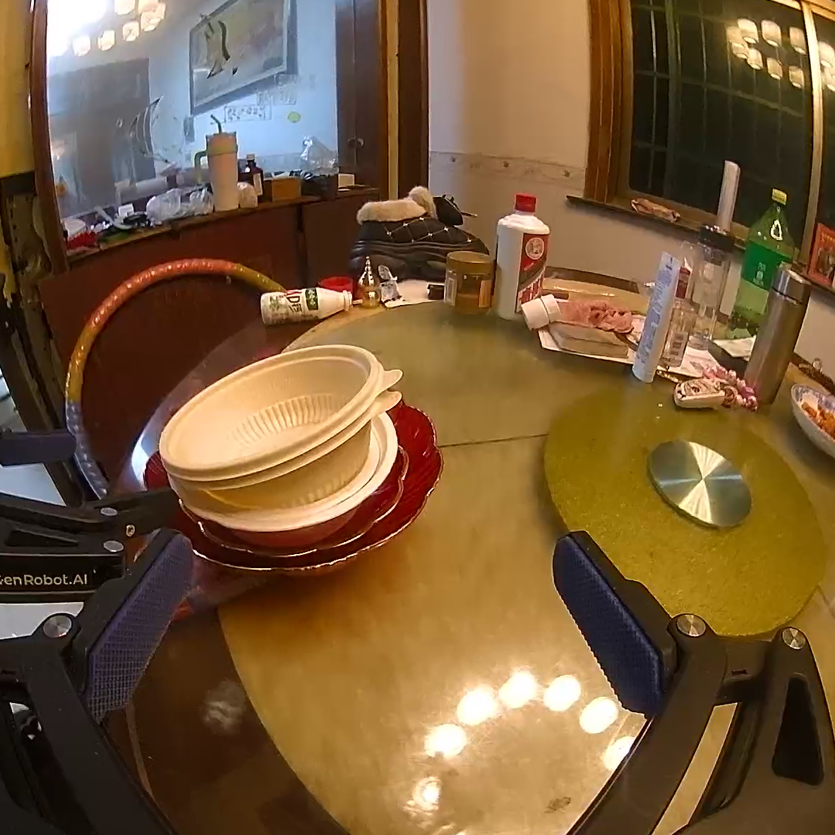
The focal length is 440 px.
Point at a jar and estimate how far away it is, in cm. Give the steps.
Position in the image: (466, 269)
Opposite edges: (445, 281), (493, 284)
Size in pixels = sqrt((493 - 445)^2 + (284 - 281)^2) = 48 px
Actual size ≈ 6.9 cm
Depth = focal length * actual size / size in pixels = 440 * 6.9 / 48 = 63.2 cm
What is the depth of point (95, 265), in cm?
97.8
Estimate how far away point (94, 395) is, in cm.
103.9
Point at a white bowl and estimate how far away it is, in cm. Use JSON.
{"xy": [267, 413], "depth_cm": 31.9}
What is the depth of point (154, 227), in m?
1.092
